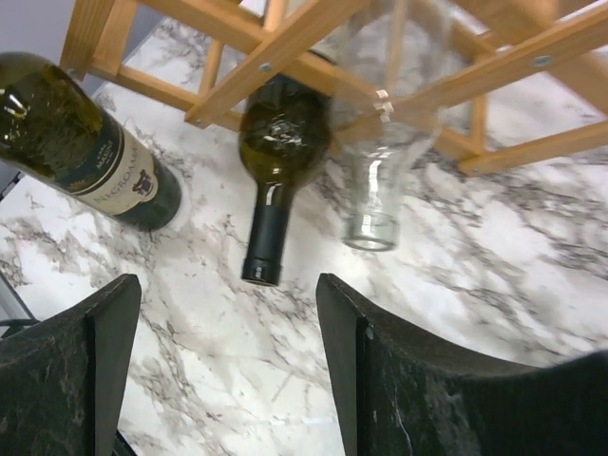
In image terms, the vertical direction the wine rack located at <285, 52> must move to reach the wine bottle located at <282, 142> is down.
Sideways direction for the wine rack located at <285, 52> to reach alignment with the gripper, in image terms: left.
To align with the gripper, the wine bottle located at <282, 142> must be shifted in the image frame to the left.
